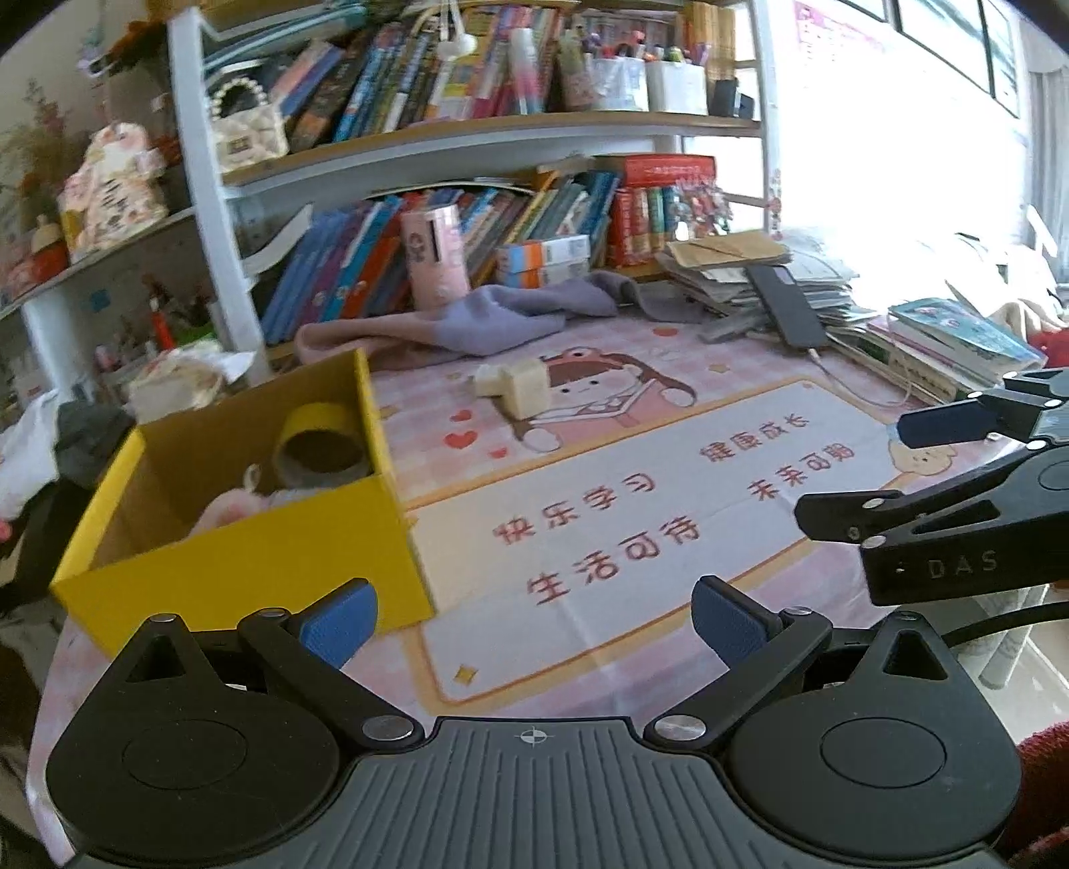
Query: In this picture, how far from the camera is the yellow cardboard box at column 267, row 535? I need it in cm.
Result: 23.0 centimeters
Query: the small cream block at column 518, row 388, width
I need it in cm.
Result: 5.8 centimeters
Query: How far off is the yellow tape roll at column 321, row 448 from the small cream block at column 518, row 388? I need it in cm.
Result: 19.9 centimeters
